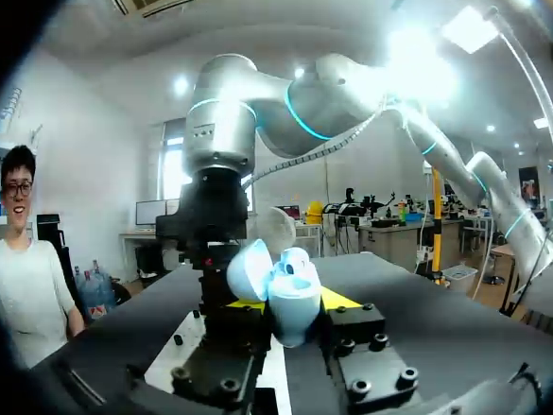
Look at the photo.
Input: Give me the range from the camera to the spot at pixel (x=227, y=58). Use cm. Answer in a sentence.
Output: Relative to the camera, the spot at pixel (x=227, y=58) sits at a depth of 23 cm.
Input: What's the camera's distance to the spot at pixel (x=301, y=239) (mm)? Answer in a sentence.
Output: From the viewpoint of this photo, the spot at pixel (x=301, y=239) is 2491 mm away.
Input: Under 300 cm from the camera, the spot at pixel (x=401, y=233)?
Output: Yes.
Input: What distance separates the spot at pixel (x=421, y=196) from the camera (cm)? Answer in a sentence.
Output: The spot at pixel (x=421, y=196) is at a depth of 263 cm.
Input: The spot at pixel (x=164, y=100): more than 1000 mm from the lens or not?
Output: Yes.
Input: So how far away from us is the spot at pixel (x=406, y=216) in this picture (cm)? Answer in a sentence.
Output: The estimated depth of the spot at pixel (x=406, y=216) from the camera is 167 cm.
